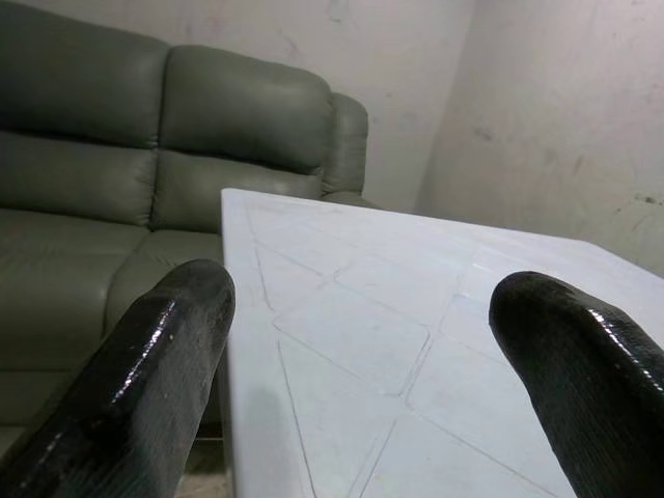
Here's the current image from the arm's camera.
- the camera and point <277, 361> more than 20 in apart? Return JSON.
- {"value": false}
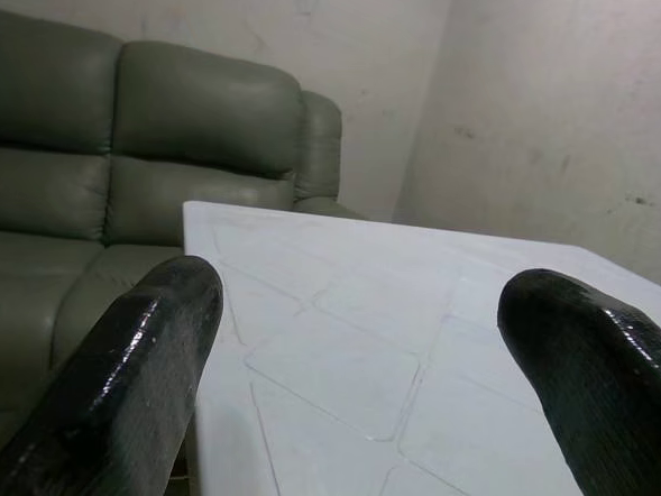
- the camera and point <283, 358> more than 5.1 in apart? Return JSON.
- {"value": true}
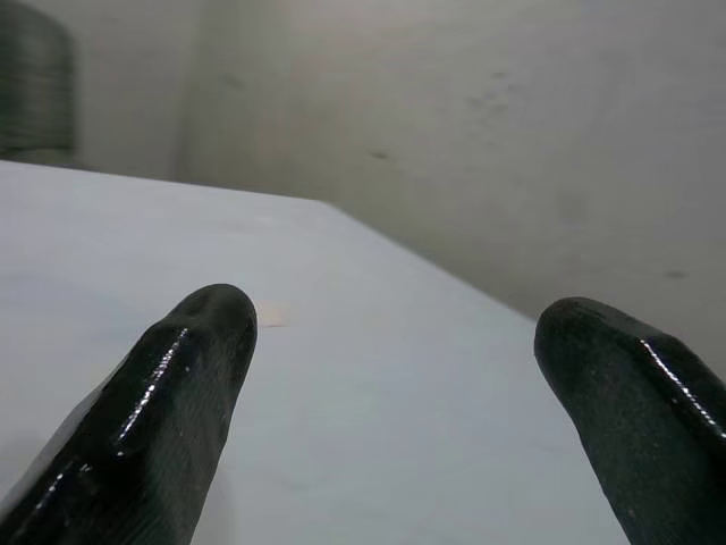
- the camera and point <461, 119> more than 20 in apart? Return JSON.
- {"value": true}
